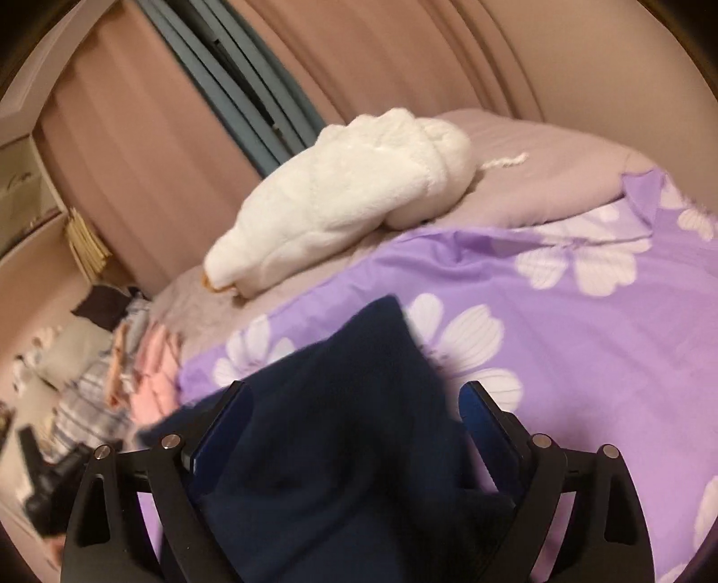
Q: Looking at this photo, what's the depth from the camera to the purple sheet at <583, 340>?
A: Somewhere near 18.4 centimetres.
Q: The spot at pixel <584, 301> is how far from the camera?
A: 20.5 centimetres from the camera.
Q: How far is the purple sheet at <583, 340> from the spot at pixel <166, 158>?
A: That's roughly 135.3 centimetres.
